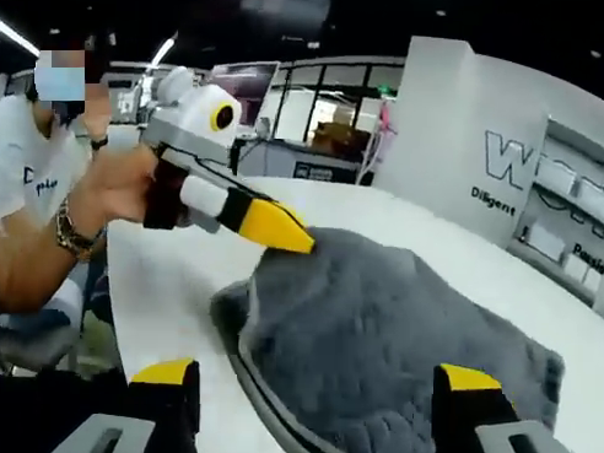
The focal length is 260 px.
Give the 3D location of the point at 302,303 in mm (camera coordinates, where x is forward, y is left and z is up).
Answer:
(164, 0, -50)

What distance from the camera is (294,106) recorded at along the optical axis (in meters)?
4.937

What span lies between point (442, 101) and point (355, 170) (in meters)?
1.378

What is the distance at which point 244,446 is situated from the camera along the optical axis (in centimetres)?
11.1

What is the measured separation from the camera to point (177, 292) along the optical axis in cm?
23.2

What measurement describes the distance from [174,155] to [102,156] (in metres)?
0.085

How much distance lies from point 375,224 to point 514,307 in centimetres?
39.6

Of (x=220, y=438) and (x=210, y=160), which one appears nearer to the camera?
(x=220, y=438)

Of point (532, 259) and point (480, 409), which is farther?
point (532, 259)

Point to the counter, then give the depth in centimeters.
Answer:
[167, 280], 24.5 centimeters

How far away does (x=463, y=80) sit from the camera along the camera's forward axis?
2.186 meters

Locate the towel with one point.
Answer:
(394, 348)

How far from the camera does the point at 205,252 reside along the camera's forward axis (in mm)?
319

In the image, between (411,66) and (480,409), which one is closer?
(480,409)

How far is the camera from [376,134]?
277.7 centimetres

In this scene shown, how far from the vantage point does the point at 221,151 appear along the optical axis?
0.772 ft

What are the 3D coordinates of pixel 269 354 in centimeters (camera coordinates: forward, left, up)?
(16.0, 2.3, -8.6)

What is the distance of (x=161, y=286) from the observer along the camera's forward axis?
0.764ft

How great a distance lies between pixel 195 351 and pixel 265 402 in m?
0.069
